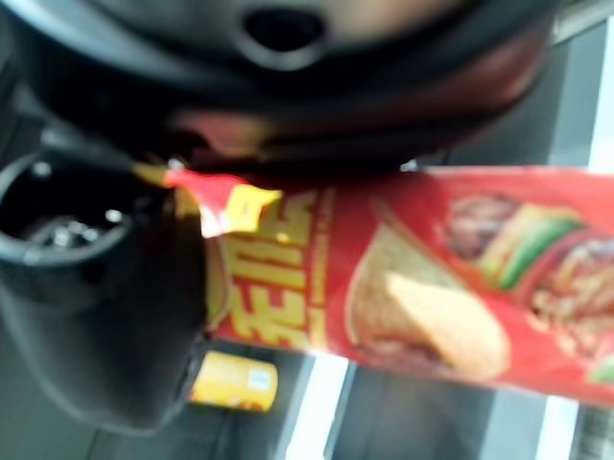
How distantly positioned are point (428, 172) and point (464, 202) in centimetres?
1.3

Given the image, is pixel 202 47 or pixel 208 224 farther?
pixel 208 224

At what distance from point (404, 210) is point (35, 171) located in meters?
0.086

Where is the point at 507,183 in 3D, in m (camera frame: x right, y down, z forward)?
(0.054, -0.015, 0.078)

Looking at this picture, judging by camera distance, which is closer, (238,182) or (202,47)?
(202,47)

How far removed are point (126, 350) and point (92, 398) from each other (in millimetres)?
22

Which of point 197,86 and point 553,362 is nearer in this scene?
point 197,86

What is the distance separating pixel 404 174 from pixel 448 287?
0.033m

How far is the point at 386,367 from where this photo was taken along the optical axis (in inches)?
3.44

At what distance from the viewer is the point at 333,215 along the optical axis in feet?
0.270

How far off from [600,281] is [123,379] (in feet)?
0.402

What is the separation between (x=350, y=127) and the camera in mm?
60

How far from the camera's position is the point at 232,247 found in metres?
0.087

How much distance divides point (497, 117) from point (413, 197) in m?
0.026

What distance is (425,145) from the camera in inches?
2.69

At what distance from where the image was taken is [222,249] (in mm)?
87

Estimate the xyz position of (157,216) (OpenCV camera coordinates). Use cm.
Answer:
(-3.5, -0.6, 6.7)

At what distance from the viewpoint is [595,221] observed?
0.229 feet

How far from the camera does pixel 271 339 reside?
0.094m

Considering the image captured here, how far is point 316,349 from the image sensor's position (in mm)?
93

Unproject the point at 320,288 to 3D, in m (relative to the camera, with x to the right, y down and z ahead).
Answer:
(0.004, 0.014, 0.085)
